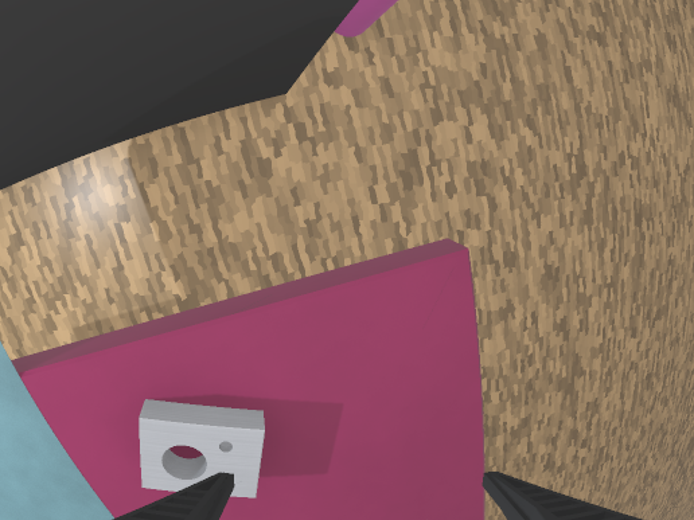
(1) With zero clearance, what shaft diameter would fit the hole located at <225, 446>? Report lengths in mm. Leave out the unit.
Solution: 7
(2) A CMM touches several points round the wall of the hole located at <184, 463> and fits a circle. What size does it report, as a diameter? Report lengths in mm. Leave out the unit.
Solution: 23
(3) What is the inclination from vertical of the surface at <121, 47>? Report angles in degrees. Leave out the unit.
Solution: 0
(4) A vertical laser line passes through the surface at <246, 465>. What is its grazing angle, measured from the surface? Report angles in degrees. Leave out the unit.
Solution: 90
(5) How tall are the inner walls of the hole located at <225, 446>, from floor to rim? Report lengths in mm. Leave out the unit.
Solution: 4
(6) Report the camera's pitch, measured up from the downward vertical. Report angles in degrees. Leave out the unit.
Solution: 19
